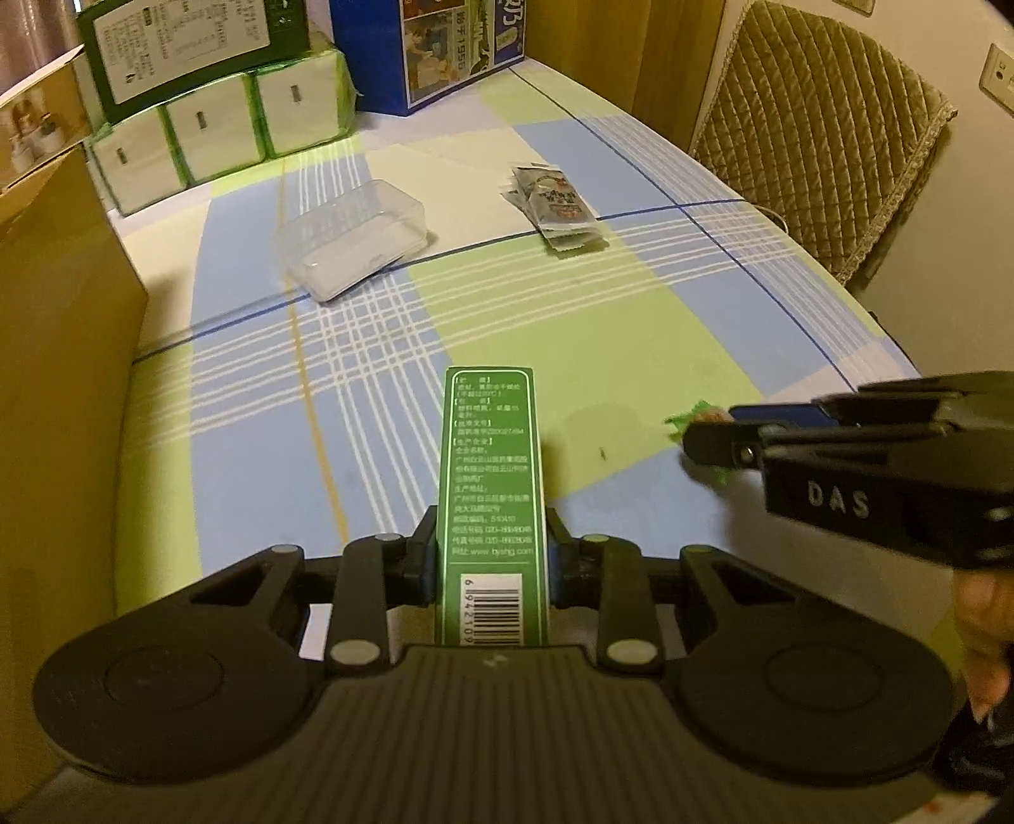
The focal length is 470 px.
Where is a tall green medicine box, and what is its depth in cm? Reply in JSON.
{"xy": [491, 482], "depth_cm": 13.2}
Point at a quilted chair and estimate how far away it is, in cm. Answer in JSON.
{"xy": [824, 127], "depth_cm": 53.2}
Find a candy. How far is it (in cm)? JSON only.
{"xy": [697, 418], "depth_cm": 19.1}
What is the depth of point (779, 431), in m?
0.138
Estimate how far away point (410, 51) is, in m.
0.371
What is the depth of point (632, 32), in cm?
62.2
